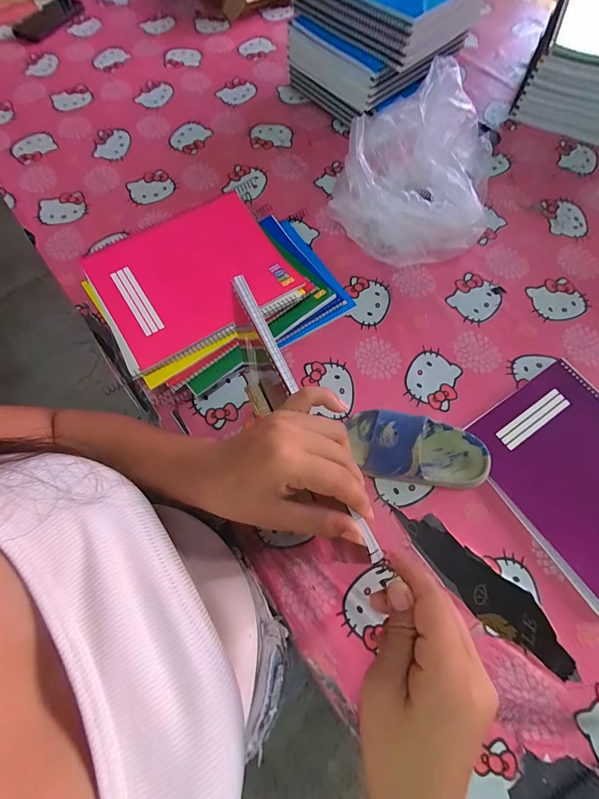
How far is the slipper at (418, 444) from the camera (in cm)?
43.8
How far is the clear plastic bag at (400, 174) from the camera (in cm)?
56.6
